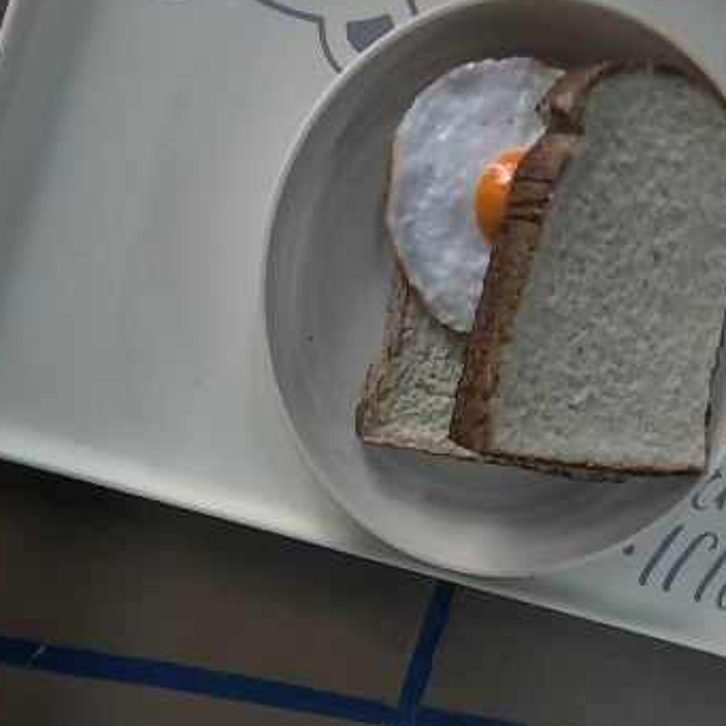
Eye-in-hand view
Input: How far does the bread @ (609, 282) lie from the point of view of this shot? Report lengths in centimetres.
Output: 30.7 centimetres.
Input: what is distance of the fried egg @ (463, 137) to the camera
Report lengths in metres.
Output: 0.318 metres.
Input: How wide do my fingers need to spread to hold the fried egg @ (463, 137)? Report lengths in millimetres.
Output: 40 millimetres.
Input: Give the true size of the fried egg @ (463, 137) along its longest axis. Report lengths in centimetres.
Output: 7.4 centimetres.
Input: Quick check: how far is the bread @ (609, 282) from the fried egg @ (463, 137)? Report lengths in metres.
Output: 0.067 metres.
